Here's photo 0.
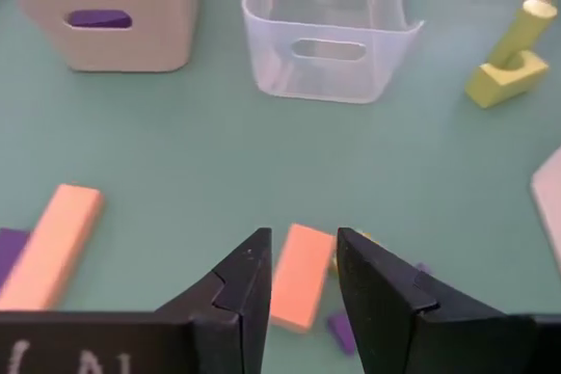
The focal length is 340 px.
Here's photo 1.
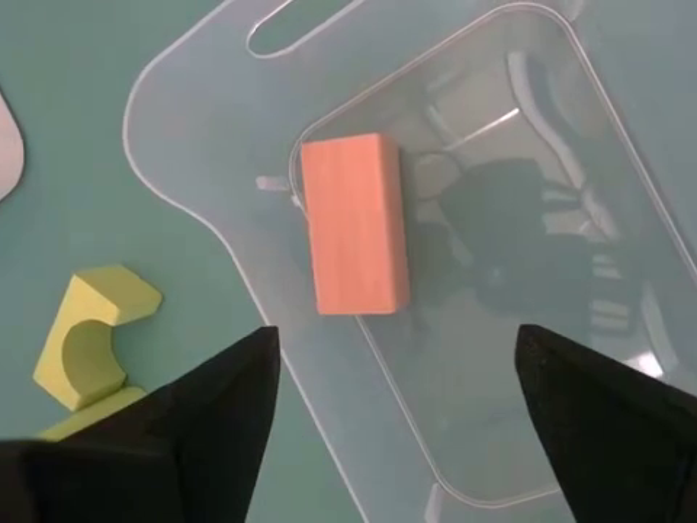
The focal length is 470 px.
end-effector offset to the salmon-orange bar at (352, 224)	10mm left, 13mm up, 57mm forward
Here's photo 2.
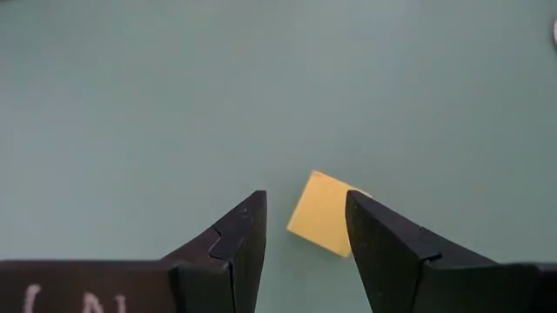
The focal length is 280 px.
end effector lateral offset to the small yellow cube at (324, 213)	9mm right
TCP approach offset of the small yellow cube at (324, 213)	10mm
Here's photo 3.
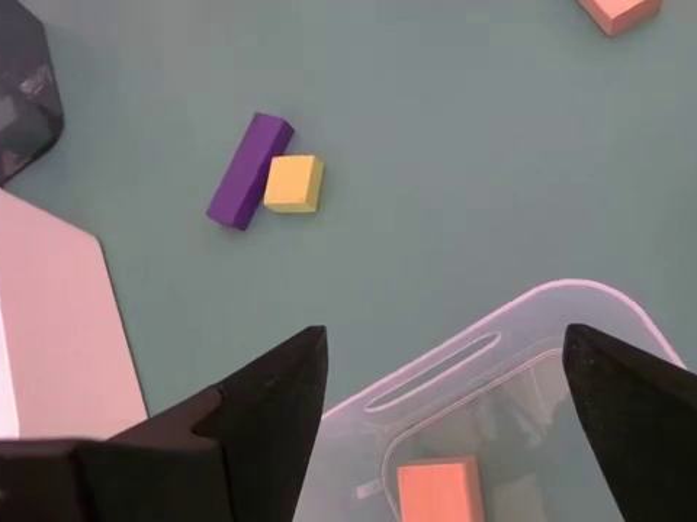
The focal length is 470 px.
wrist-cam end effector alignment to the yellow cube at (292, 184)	74mm left, 1mm up
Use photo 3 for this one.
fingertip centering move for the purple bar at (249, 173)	105mm left, 5mm up
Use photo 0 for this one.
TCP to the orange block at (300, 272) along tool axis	75mm
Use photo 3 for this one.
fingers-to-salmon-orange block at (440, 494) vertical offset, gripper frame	99mm down
